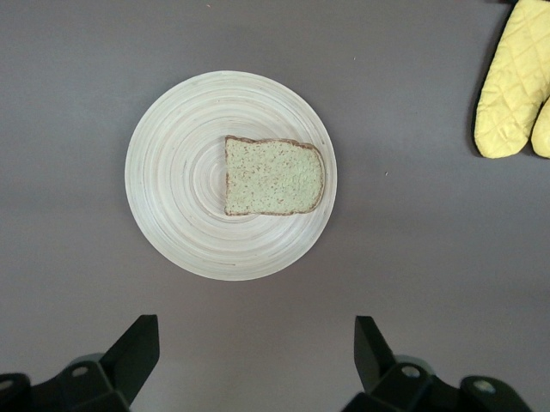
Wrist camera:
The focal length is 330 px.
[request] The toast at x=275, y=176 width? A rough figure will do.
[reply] 14 cm
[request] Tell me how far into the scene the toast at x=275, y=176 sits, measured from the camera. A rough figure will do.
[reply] 48 cm
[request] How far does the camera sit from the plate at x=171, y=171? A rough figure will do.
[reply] 49 cm
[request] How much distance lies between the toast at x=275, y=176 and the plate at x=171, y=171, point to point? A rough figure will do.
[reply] 15 cm
